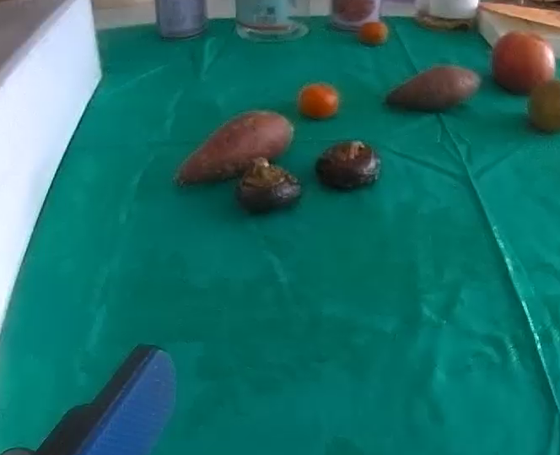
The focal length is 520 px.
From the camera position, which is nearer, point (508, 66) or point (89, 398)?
point (89, 398)

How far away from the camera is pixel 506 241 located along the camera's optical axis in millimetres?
307

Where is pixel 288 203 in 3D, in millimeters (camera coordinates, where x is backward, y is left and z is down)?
(-336, -6, -16)

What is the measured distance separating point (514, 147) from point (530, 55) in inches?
4.58

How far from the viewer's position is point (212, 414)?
23.2 cm

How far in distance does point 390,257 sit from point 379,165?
0.082 m

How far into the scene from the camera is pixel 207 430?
0.225 m

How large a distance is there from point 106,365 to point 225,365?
2.50 inches

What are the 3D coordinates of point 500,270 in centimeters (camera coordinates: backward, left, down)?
(-28.8, -12.9, 2.7)

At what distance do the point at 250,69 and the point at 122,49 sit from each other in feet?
0.597

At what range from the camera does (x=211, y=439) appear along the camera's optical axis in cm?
22.2

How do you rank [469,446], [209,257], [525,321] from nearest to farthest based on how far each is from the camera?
[469,446], [525,321], [209,257]

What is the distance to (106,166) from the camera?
0.390 metres

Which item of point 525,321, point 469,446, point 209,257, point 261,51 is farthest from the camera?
point 261,51

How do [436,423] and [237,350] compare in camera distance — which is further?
[237,350]

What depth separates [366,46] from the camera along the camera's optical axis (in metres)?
0.557

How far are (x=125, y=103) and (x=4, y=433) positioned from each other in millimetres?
329

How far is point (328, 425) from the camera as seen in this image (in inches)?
8.80

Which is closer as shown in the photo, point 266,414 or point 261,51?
point 266,414

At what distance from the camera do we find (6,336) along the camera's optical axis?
268 mm

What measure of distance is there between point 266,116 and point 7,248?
200 mm

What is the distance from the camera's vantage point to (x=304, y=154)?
0.390 meters

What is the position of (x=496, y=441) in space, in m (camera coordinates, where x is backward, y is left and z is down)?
(-0.207, -0.094, 0.099)
